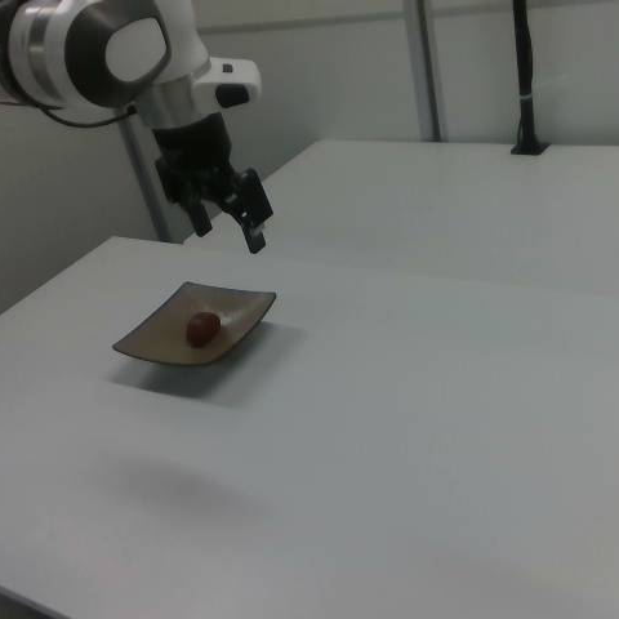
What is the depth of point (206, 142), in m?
0.821
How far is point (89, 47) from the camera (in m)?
0.662
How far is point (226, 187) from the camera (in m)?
0.855
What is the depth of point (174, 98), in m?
0.776
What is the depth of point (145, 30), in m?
0.694
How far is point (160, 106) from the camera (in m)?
0.780
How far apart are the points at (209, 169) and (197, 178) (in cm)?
3.2
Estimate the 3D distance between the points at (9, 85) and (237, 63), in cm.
22.5
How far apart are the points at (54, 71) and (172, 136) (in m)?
0.155
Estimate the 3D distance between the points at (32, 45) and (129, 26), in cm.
8.5
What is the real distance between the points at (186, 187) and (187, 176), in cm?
1.3
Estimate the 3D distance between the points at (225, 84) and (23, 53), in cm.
18.8
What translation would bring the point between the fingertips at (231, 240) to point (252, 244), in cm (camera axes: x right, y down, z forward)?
3.1, 0.8, -4.1
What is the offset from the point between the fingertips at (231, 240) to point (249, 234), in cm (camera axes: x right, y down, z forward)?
2.9, -0.3, -4.8
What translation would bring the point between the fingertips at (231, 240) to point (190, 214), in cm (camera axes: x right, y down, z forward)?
-4.9, -3.1, -0.2
